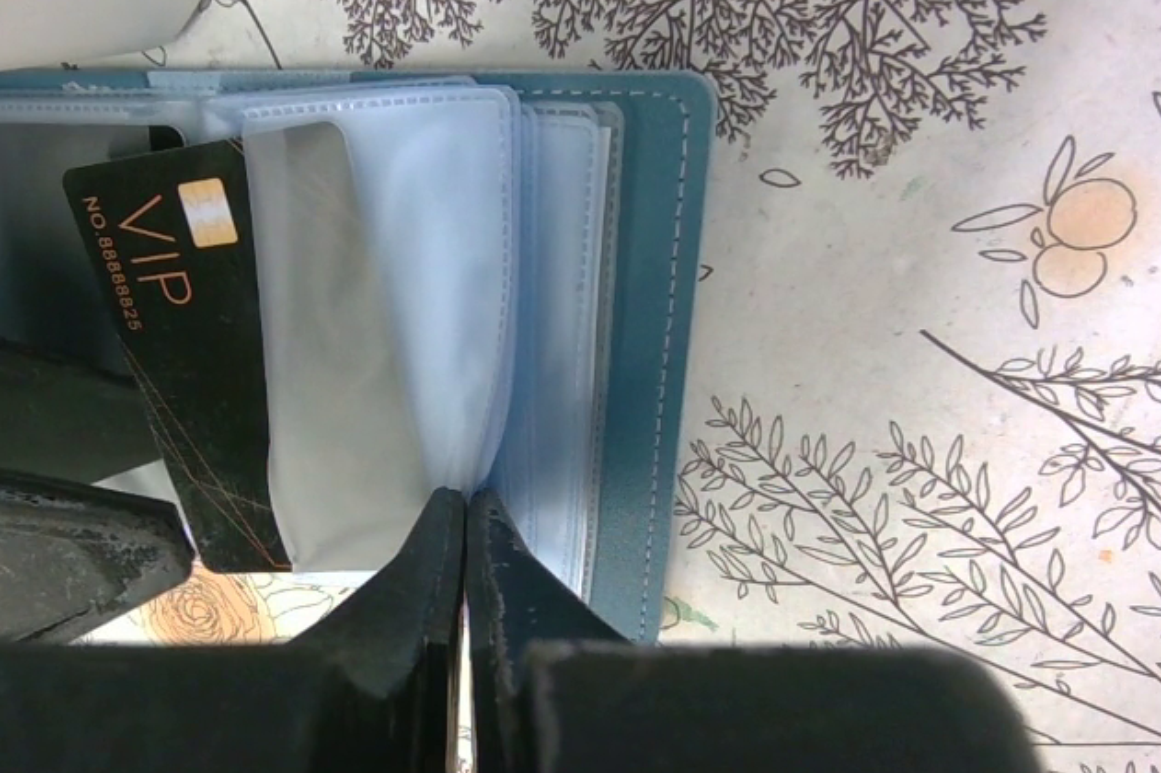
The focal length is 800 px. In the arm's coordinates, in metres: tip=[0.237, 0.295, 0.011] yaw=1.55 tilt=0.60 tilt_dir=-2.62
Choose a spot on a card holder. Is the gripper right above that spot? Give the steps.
Card holder: at (643, 324)
Spot straight below the gripper: (481, 487)
Error right in the image ≈ 0.029 m
Error up in the image ≈ 0.037 m
Image right, in the arm's axes = (cos(yaw), sin(yaw)) = (cos(1.55), sin(1.55)) = (0.021, 1.000)
Image up, in the arm's axes = (-sin(yaw), cos(yaw)) = (-1.000, 0.021)
Move = error right × image right + error up × image up = 0.029 × (0.021, 1.000) + 0.037 × (-1.000, 0.021) = (-0.036, 0.030) m
Target = tip + move = (0.237, 0.295) + (-0.036, 0.030) = (0.201, 0.325) m
Length of the move = √((-0.036)² + 0.030²) = 0.047 m
Lined up (within 0.02 m)? 0.047 ≥ 0.02, so no
